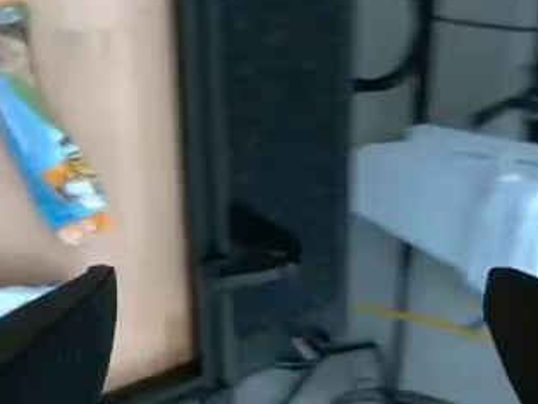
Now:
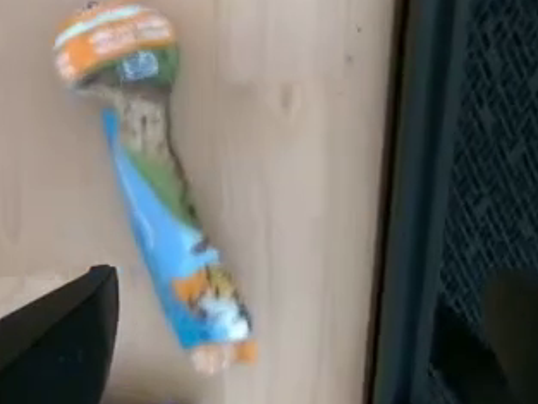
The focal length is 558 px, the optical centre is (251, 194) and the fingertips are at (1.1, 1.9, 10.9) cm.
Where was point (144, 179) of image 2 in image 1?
[17, 94]
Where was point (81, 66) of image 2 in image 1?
out of view
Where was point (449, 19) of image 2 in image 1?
out of view
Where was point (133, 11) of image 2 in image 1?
out of view
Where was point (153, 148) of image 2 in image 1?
[22, 71]
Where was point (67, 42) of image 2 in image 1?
out of view
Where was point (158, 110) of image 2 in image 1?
[22, 46]
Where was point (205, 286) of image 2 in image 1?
[68, 173]
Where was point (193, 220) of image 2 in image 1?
[55, 123]
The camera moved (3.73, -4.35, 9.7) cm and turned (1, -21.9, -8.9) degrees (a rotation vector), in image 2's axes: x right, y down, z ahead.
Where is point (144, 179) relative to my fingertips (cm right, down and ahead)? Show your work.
Match in image 1: (17, 94)
Lens distortion: small
Without the rotation = (17, 94) rotated by (-1, 21.9, 8.9) degrees = (258, 95)
Parallax in x = 258 − 144 = 114 px
Pixels from centre = 258 − 251 = 7 px
Depth = (focal length × move right − pixels from centre × move ahead) ÷ parallax = (558 × 3.73 − 7 × 9.7) ÷ 114 = (2081.34 − 67.9) ÷ 114 = 2013.44 ÷ 114 = 17.7 cm
Right of the camera = (x − centre x) × depth ÷ focal length = (144 − 251) × 17.7 ÷ 558 = -3.4 cm
Down from the camera = (y − centre y) × depth ÷ focal length = (179 − 194) × 17.7 ÷ 558 = -0.5 cm
Offset = (right, down, depth) − fingertips = (-3.4, -0.5, 17.7) − (1.1, 1.9, 10.9) = (-4.5, -2.4, 6.8) cm
Between the fingers? no
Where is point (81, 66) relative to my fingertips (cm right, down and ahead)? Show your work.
Match in image 1: out of view, so can't triangulate
Depth ≈ 16.6 cm
Right of the camera = (x − centre x) × depth ÷ focal length = (81 − 251) × 16.6 ÷ 558 = -5.1 cm
Down from the camera = (y − centre y) × depth ÷ focal length = (66 − 194) × 16.6 ÷ 558 = -3.8 cm
Offset = (right, down, depth) − fingertips = (-5.1, -3.8, 16.6) − (1.1, 1.9, 10.9) = (-6.2, -5.7, 5.7) cm
Between the fingers? no
